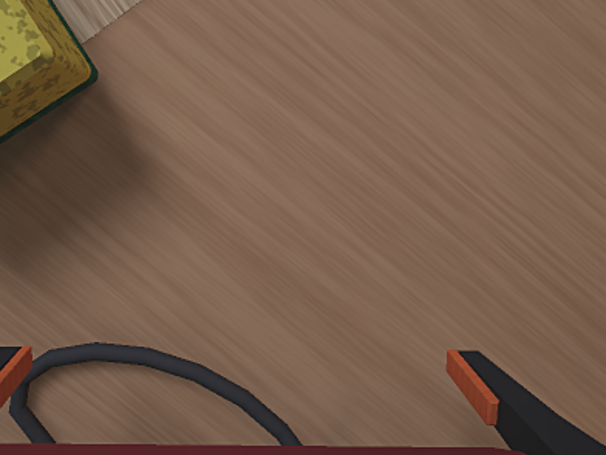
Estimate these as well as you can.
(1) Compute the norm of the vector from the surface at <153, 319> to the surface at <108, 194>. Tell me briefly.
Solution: About 39 mm.
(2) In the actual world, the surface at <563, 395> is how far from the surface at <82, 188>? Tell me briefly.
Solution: approx 154 mm
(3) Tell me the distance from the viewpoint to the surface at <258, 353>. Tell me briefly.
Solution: Estimated at 157 mm.
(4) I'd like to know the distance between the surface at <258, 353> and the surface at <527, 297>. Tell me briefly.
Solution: Around 80 mm.
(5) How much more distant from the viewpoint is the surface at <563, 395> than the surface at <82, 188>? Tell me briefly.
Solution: Depth difference is 27 mm.
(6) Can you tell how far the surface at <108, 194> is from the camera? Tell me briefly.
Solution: It's roughly 144 mm from the lens.
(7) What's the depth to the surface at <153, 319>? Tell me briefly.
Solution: 152 mm, roughly.
